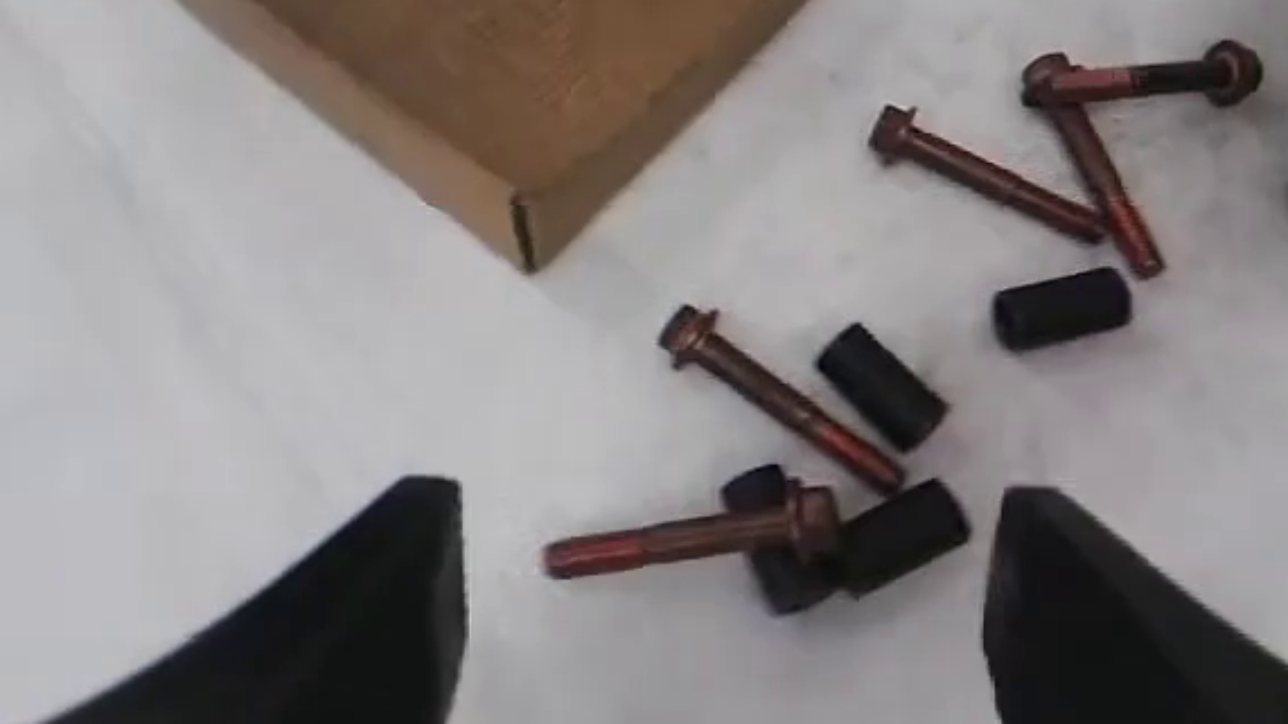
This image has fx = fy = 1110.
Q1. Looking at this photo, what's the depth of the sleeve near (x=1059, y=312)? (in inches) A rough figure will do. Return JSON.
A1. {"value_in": 12}

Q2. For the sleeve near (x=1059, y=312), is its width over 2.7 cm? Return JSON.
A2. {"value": false}

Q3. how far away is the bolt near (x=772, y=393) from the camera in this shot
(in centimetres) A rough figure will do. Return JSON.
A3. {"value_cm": 29}

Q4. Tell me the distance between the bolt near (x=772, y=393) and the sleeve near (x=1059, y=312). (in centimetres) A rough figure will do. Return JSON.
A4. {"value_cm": 8}

